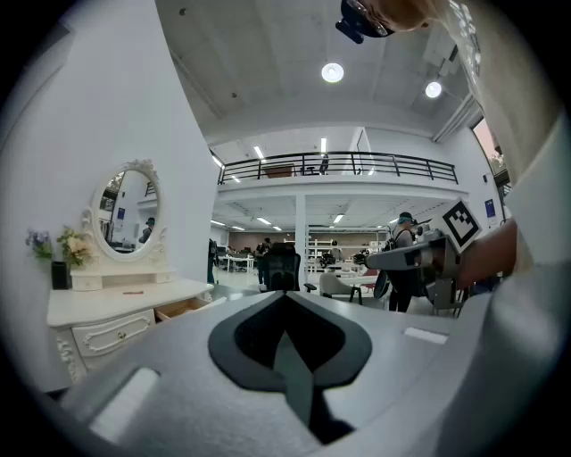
Input: Which lies at the greater depth: pixel (314, 192) or the open drawer at (179, 310)?
Output: Pixel (314, 192).
Input: which of pixel (323, 264) and pixel (338, 154) does the camera see from farther away
Output: Pixel (338, 154).
Input: From where this photo was taken, how far away is pixel (407, 187), in m?
Output: 2.76 m.
Input: Let me check the distance from pixel (335, 131) to the open drawer at (179, 310). [m]
Output: 6.20 m.
Input: I'm wondering how far pixel (338, 154) is from pixel (314, 192). [m]
Output: 1.58 m.
